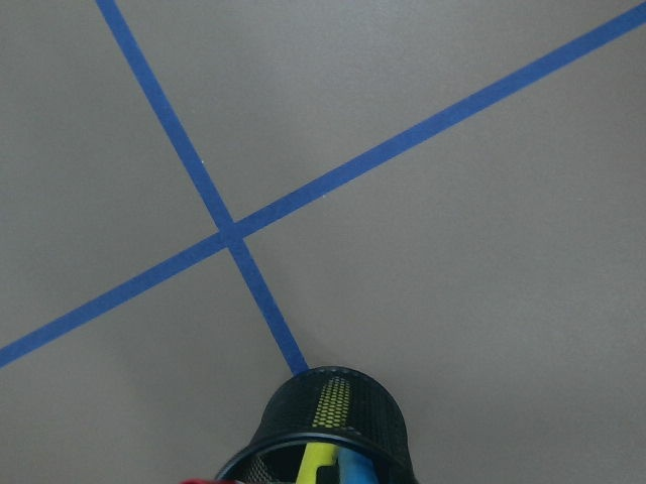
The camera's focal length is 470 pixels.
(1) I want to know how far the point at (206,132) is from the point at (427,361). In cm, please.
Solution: 17.8 centimeters
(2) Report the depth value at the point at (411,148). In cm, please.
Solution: 25.5 centimeters
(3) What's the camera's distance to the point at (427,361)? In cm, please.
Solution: 25.5 centimeters
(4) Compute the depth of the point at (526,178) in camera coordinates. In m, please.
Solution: 0.249 meters
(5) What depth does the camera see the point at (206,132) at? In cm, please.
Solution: 26.4 centimeters
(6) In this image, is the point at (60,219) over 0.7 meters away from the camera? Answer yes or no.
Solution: No
